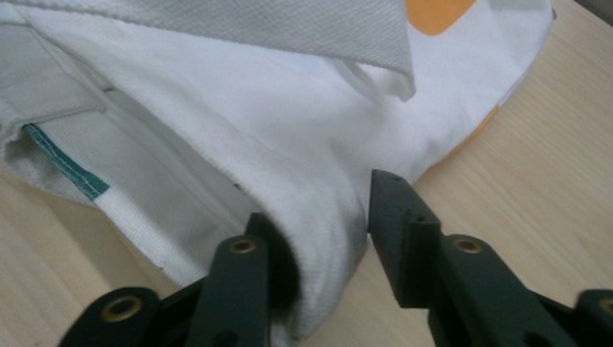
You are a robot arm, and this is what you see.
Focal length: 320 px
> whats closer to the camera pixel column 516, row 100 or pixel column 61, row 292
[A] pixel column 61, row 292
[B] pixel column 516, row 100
[A] pixel column 61, row 292
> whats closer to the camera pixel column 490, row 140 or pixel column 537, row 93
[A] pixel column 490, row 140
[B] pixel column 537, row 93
[A] pixel column 490, row 140
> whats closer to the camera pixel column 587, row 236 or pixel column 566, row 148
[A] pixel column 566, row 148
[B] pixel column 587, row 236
[B] pixel column 587, row 236
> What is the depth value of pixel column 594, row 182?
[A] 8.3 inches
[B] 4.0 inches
[A] 8.3 inches
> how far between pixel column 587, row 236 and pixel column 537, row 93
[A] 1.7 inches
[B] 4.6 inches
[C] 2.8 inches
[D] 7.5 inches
[B] 4.6 inches
